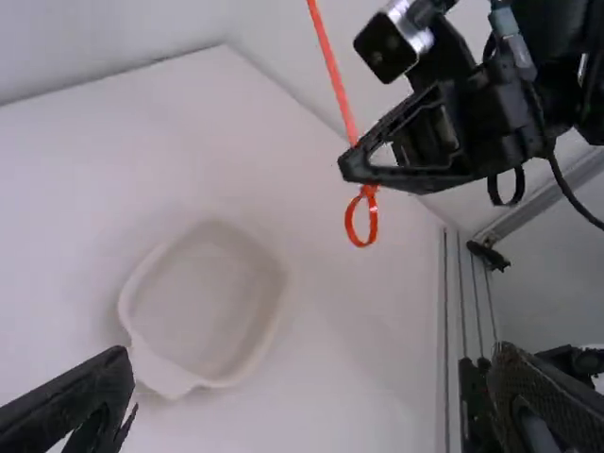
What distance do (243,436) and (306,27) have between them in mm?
789

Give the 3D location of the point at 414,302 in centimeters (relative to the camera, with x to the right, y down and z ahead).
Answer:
(18.4, 12.7, 64.7)

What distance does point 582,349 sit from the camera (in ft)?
1.300

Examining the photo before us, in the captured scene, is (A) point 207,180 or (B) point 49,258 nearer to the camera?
(B) point 49,258

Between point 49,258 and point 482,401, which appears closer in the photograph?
point 49,258

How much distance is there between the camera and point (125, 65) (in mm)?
600

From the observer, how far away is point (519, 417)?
0.082m

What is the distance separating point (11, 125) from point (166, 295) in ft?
0.860

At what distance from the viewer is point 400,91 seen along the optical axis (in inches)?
32.05

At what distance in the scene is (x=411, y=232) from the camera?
0.803 metres

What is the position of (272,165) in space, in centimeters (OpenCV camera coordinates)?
(-6.7, -11.5, 65.6)

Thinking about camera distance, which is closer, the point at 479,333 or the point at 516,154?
the point at 516,154

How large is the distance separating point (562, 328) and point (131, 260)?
3.704ft

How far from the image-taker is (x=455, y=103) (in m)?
0.222

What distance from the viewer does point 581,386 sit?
6.9 centimetres

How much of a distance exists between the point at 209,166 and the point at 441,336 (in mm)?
468

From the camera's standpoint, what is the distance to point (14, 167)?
14.97 inches
